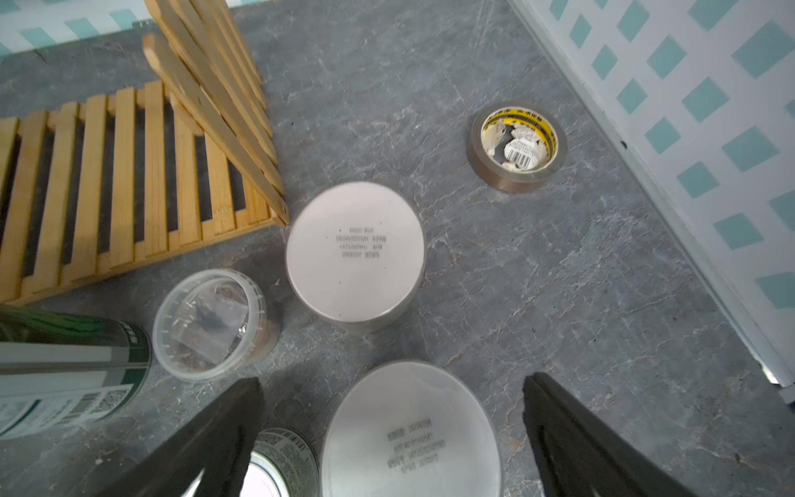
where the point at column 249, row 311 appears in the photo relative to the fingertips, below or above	Above
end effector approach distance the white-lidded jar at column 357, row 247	3.4 inches
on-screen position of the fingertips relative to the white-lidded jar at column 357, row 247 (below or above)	Below
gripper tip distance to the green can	8.9 inches
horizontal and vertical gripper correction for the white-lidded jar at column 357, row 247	Left 0.9 inches, then up 0.4 inches
